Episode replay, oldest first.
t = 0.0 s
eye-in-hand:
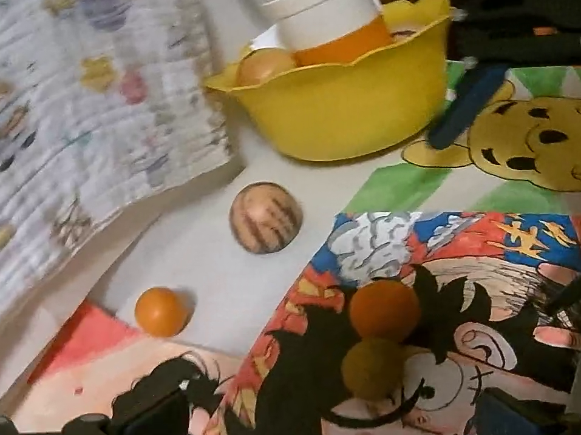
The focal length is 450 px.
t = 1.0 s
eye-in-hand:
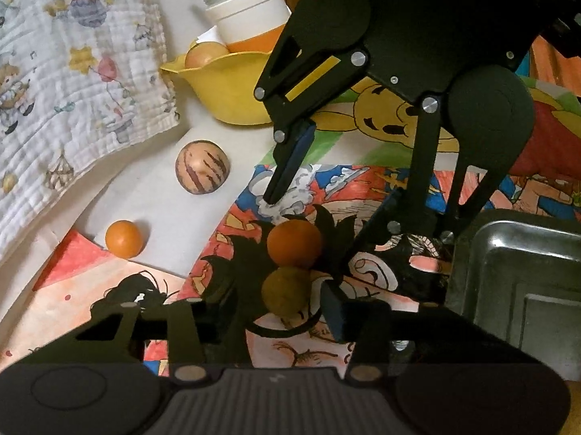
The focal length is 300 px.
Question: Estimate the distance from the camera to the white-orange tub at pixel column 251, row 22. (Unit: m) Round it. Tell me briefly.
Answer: Approximately 0.25 m.

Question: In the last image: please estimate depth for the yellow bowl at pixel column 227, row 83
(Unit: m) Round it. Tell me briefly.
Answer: Its depth is about 0.27 m.

